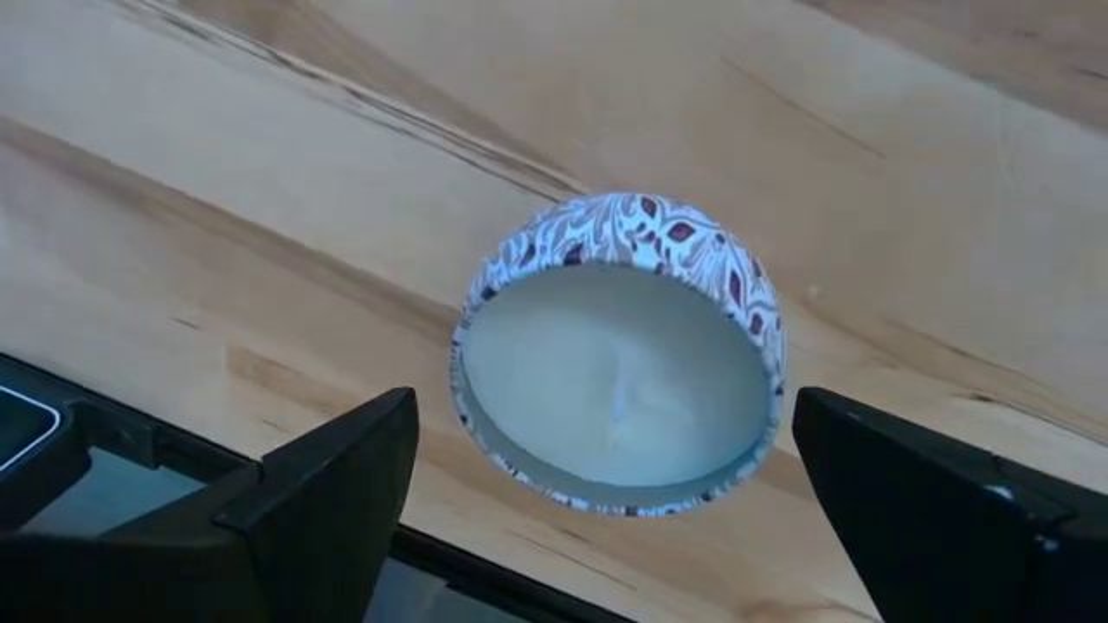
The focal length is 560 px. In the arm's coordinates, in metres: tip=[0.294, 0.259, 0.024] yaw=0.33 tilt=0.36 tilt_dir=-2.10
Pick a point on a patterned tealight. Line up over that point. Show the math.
Patterned tealight: at (617, 398)
Where the gripper would land: (620, 406)
Gap right in the image ≈ -0.001 m
Gap up in the image ≈ 0.001 m
Image right, in the arm's axes = (cos(yaw), sin(yaw)) = (cos(0.33), sin(0.33)) = (0.946, 0.324)
Image up, in the arm's axes = (-sin(yaw), cos(yaw)) = (-0.324, 0.946)
Move = gap right × image right + gap up × image up = -0.001 × (0.946, 0.324) + 0.001 × (-0.324, 0.946) = (-0.001, 0.001) m
New position = tip + move = (0.294, 0.259) + (-0.001, 0.001) = (0.293, 0.260) m
Length of the move = √((-0.001)² + 0.001²) = 0.001 m
Lined up before moving (within 0.02 m)? 0.001 < 0.02, so yes
